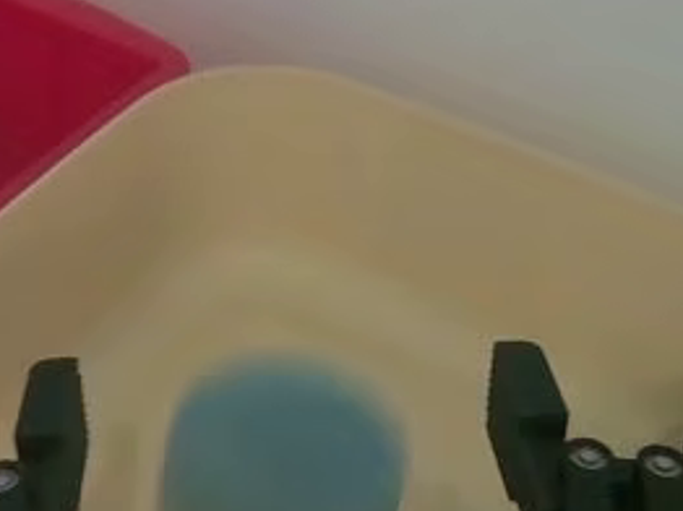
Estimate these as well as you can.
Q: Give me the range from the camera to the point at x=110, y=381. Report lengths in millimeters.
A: ~313 mm
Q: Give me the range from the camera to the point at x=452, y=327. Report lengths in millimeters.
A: ~343 mm
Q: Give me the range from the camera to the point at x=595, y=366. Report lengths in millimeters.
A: ~330 mm
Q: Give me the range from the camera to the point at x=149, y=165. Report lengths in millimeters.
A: ~308 mm
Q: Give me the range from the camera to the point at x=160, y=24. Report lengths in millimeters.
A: ~399 mm
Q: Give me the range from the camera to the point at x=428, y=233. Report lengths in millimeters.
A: ~331 mm
